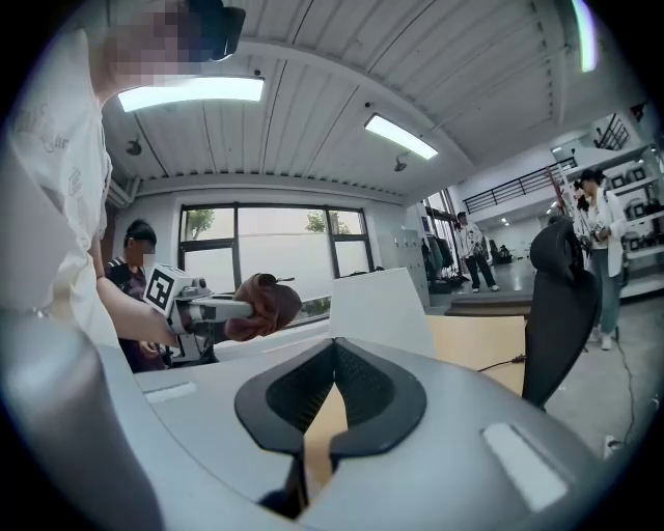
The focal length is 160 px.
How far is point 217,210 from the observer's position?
214.9cm

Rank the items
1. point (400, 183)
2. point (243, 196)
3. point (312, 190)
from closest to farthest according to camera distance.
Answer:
point (243, 196) < point (312, 190) < point (400, 183)

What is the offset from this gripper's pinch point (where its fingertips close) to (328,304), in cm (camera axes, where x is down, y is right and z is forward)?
(74.7, -10.5, 270.6)

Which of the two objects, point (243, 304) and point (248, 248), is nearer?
point (243, 304)

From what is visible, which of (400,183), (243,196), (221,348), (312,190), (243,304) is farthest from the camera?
(400,183)

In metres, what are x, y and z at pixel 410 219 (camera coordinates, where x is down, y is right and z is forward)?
(-1.084, 1.967, 3.744)

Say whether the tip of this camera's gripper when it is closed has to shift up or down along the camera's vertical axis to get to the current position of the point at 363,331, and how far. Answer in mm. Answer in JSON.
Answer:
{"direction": "down", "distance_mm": 46}

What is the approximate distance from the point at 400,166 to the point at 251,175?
7.271ft

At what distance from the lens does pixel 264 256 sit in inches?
95.31

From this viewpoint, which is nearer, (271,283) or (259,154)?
(271,283)

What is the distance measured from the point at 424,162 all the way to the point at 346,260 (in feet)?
7.865

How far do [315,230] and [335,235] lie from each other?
39.9 cm

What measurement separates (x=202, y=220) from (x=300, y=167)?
1788mm

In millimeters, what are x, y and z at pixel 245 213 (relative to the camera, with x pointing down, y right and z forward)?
(-807, -1495, 2354)

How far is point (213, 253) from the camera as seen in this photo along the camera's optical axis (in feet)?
6.767

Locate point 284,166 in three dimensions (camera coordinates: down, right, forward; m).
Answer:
(-1.444, -0.756, 2.108)

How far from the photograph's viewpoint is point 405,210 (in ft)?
12.175

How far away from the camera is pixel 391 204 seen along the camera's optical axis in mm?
3504

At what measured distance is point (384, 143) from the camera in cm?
189.0

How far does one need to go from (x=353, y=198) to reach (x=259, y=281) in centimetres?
314.2

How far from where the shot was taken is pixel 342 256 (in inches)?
119.46

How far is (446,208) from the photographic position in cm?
468.3

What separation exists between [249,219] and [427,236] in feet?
12.837

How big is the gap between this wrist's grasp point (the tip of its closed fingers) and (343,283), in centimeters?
14.2

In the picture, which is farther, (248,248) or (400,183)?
(400,183)

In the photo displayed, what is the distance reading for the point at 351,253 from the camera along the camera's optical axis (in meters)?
3.133

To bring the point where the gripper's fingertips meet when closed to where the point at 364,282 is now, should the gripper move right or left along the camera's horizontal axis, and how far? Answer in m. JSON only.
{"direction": "right", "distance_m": 0.052}
